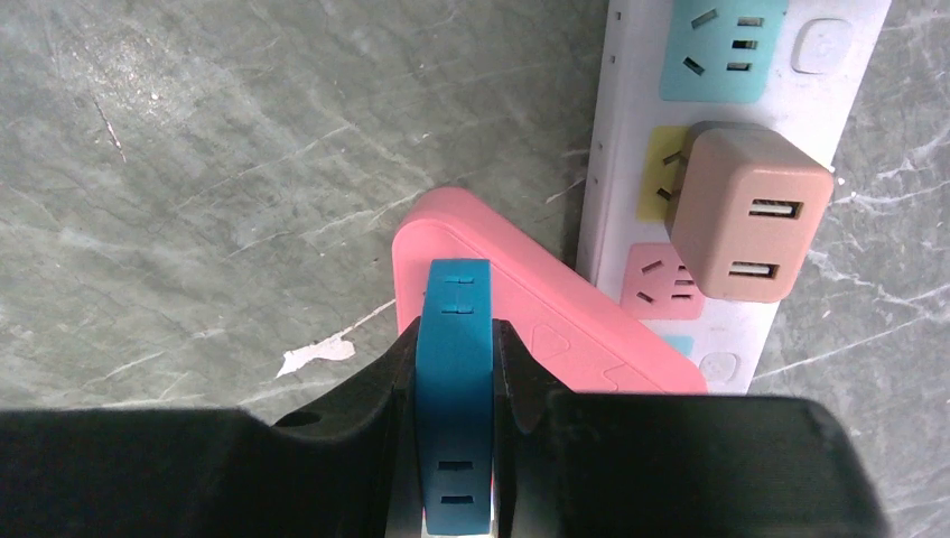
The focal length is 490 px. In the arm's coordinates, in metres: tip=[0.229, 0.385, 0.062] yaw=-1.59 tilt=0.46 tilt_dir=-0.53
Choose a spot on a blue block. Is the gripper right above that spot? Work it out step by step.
Blue block: at (453, 348)
Spot straight below the gripper: (438, 255)
Offset right in the image ≈ -0.009 m (measured in the arm's xy plane; from this camera angle, the point appears right of the landing spot)
Offset up in the image ≈ 0.021 m (measured in the arm's xy plane; from this camera angle, the point appears below the landing spot)
Image right, in the arm's axes = (cos(yaw), sin(yaw)) = (cos(-1.59), sin(-1.59)) = (-0.019, -1.000)
Image up, in the arm's axes = (-sin(yaw), cos(yaw)) = (1.000, -0.019)
Move = offset right × image right + offset up × image up = -0.009 × (-0.019, -1.000) + 0.021 × (1.000, -0.019) = (0.021, 0.009) m
Target = tip + move = (0.229, 0.385) + (0.021, 0.009) = (0.250, 0.394) m
Length of the move = √(0.021² + 0.009²) = 0.023 m
Lined up (within 0.02 m)? 0.023 ≥ 0.02, so no
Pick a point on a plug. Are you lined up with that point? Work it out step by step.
Plug: at (750, 196)
Spot straight below the gripper: (438, 255)
Offset right in the image ≈ 0.071 m
Offset up in the image ≈ 0.043 m
Image right, in the arm's axes = (cos(yaw), sin(yaw)) = (cos(-1.59), sin(-1.59)) = (-0.019, -1.000)
Image up, in the arm's axes = (-sin(yaw), cos(yaw)) = (1.000, -0.019)
Move = offset right × image right + offset up × image up = 0.071 × (-0.019, -1.000) + 0.043 × (1.000, -0.019) = (0.042, -0.072) m
Target = tip + move = (0.229, 0.385) + (0.042, -0.072) = (0.271, 0.313) m
Length of the move = √(0.042² + (-0.072)²) = 0.083 m
Lined up (within 0.02 m)? 0.083 ≥ 0.02, so no
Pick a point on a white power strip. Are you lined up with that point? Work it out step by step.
White power strip: at (829, 30)
Spot straight below the gripper: (438, 255)
Offset right in the image ≈ 0.116 m
Offset up in the image ≈ 0.081 m
Image right, in the arm's axes = (cos(yaw), sin(yaw)) = (cos(-1.59), sin(-1.59)) = (-0.019, -1.000)
Image up, in the arm's axes = (-sin(yaw), cos(yaw)) = (1.000, -0.019)
Move = offset right × image right + offset up × image up = 0.116 × (-0.019, -1.000) + 0.081 × (1.000, -0.019) = (0.079, -0.118) m
Target = tip + move = (0.229, 0.385) + (0.079, -0.118) = (0.308, 0.267) m
Length of the move = √(0.079² + (-0.118)²) = 0.142 m
Lined up (within 0.02 m)? 0.142 ≥ 0.02, so no
